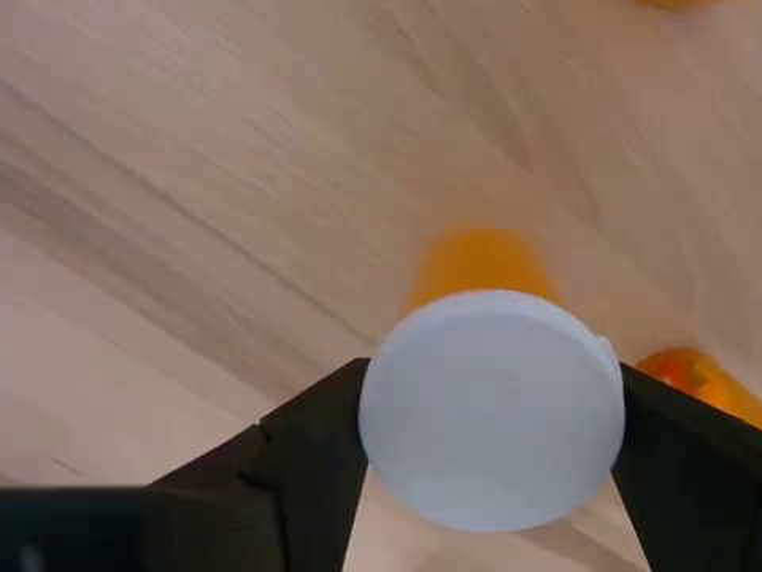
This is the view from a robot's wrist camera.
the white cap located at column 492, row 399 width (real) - 4.3 cm
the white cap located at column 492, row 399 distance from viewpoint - 8.2 cm
